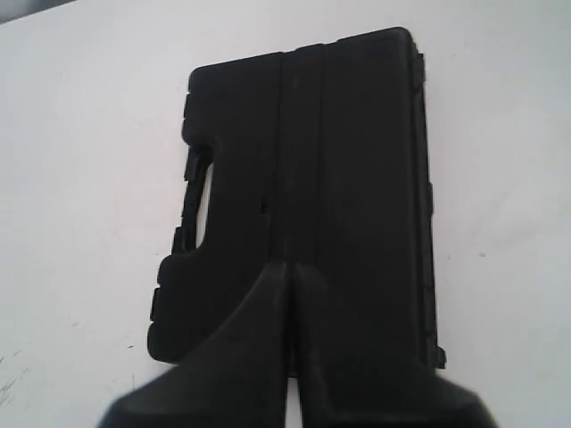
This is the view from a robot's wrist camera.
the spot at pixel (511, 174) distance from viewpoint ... 35 cm
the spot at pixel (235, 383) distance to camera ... 6 cm
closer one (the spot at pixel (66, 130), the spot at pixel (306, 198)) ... the spot at pixel (306, 198)
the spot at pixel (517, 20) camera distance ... 39 cm
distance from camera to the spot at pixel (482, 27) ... 40 cm
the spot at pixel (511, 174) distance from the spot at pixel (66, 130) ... 51 cm
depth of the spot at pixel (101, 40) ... 60 cm
